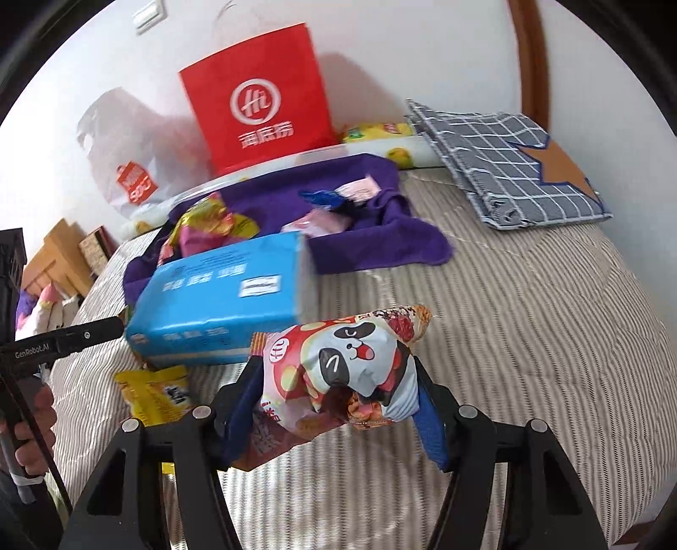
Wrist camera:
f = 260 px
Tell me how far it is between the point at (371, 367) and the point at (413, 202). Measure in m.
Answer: The distance is about 0.28 m.
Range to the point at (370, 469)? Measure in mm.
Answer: Roughly 127 mm from the viewpoint.
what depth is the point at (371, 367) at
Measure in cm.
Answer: It's roughly 8 cm from the lens.
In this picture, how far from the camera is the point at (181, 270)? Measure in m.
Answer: Looks like 0.19 m.
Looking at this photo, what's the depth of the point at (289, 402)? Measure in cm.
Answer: The depth is 8 cm.
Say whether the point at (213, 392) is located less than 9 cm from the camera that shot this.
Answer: no
